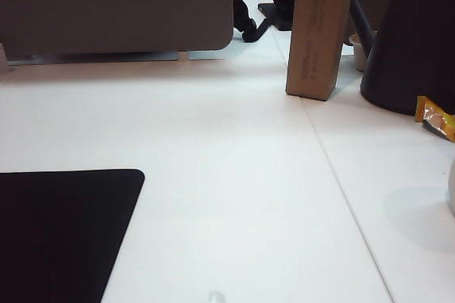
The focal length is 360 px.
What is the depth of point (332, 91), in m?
0.57
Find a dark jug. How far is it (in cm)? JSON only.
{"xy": [421, 51], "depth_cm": 46.5}
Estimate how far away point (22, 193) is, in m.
0.36
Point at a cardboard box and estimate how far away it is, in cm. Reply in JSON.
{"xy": [319, 41], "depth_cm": 51.1}
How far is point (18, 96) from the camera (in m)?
0.58
